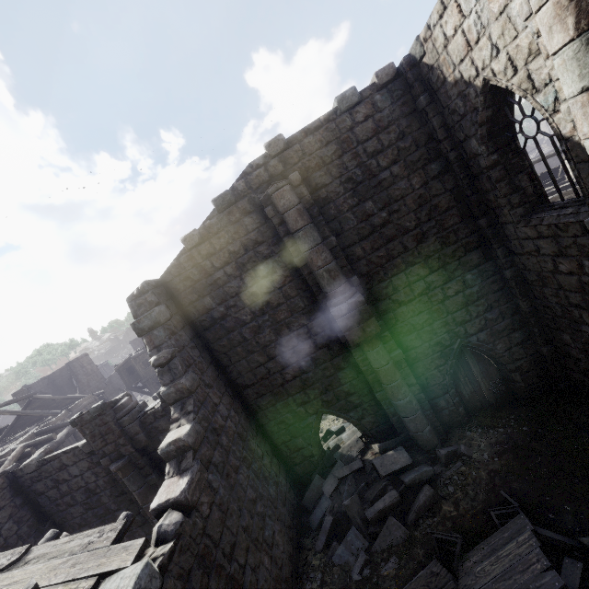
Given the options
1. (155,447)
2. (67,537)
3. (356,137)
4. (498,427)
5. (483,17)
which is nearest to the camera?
(483,17)

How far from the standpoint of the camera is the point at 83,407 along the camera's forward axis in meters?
27.6

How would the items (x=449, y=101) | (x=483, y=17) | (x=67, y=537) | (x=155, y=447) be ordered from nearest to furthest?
1. (x=483, y=17)
2. (x=67, y=537)
3. (x=449, y=101)
4. (x=155, y=447)

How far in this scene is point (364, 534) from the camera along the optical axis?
25.6ft

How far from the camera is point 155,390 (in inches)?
1297

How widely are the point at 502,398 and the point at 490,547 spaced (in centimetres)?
510

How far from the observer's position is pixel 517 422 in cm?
876

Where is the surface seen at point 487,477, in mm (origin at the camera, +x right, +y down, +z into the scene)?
(5028, 4764, 7680)

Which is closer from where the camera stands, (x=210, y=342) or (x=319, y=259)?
(x=319, y=259)

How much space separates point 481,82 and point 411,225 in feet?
11.5

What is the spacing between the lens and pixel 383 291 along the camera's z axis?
9039 mm

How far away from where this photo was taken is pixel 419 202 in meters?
8.50

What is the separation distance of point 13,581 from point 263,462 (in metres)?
5.64

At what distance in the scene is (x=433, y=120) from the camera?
7.79 metres

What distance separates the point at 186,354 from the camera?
8.38 metres

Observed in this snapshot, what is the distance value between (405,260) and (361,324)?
2.37 m

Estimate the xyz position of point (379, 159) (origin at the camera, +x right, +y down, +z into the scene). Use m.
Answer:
(2.41, -3.82, 8.35)

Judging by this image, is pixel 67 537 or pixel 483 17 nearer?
pixel 483 17

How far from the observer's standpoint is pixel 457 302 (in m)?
8.95

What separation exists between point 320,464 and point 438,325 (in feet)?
20.3

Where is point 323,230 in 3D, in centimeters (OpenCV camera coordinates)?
(84, -184, 849)

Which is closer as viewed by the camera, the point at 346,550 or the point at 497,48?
the point at 497,48

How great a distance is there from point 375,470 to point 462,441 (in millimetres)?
2847
